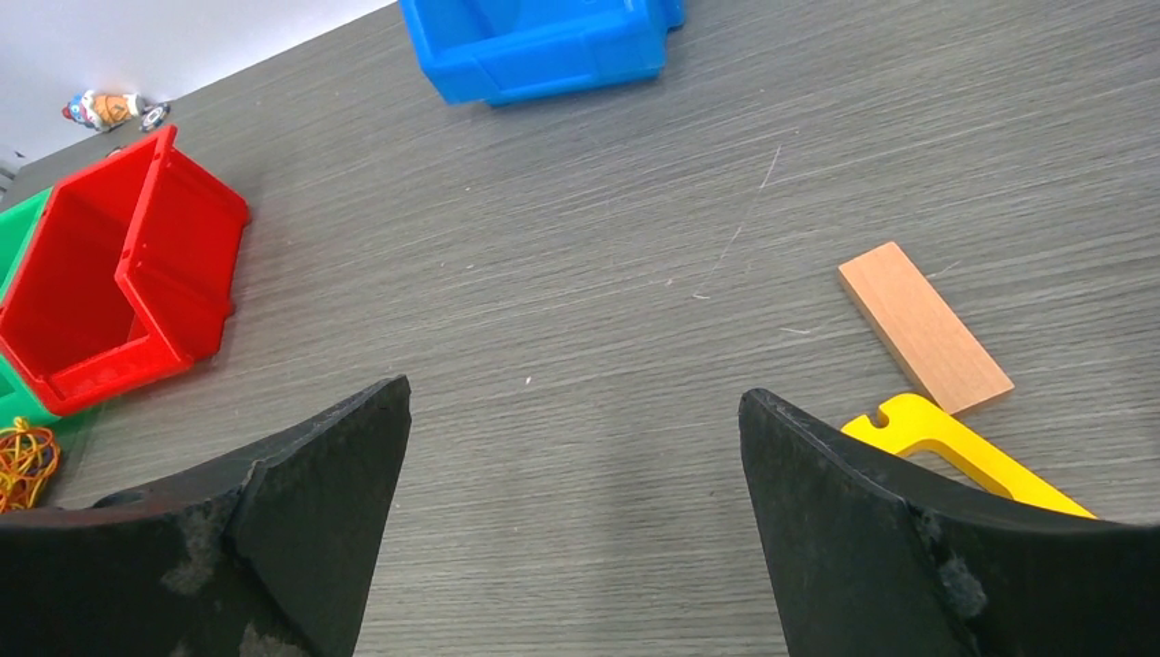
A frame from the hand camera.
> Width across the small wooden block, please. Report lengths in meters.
0.028
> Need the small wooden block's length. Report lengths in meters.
0.073
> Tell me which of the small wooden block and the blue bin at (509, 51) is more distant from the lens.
blue bin
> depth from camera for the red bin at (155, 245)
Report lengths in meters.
0.379
